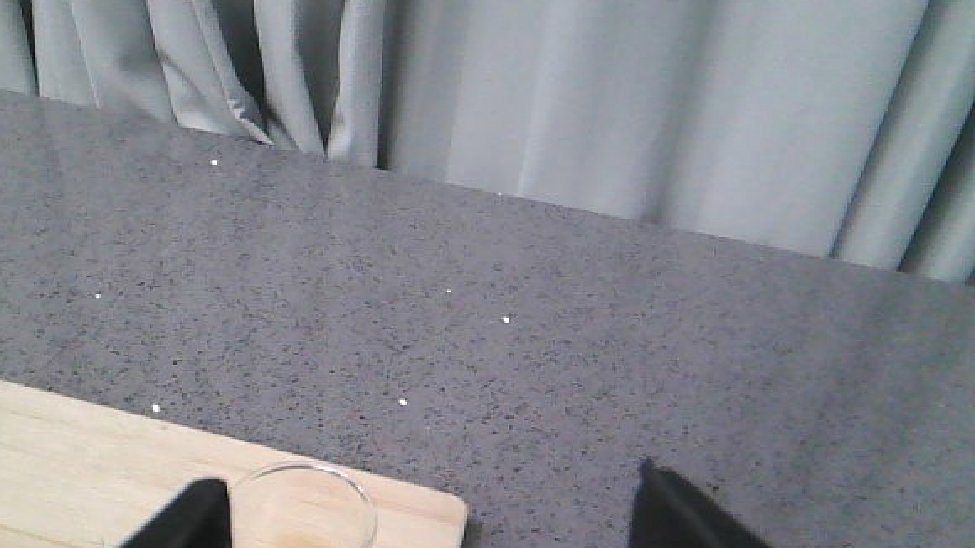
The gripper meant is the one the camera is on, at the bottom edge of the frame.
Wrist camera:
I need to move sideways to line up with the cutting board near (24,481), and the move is 16.5 cm left.
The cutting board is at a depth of 33.1 cm.
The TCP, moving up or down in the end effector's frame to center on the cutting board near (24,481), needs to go 11.0 cm down.
